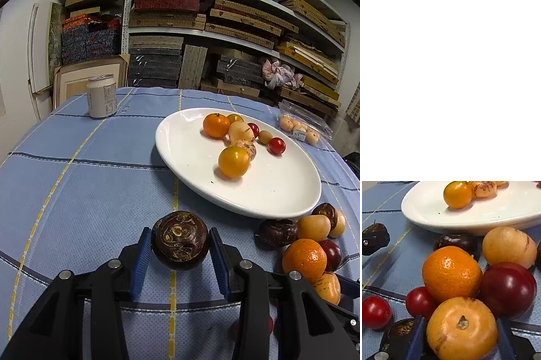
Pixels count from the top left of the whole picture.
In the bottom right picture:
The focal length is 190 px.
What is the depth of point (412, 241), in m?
0.242
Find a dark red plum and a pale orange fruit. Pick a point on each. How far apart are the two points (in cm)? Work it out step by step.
Dark red plum: at (508, 289), depth ≈ 11.6 cm
Pale orange fruit: at (461, 330), depth ≈ 10.5 cm
Offset in the image plane ≈ 3.7 cm
Depth offset = 11.6 - 10.5 = 1.1 cm
Straight-line distance = sqrt(offset in the image plane^2 + depth offset^2) = sqrt(3.7^2 + 1.1^2) = 3.9 cm
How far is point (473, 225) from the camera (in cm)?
16.2
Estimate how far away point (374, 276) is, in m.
0.216
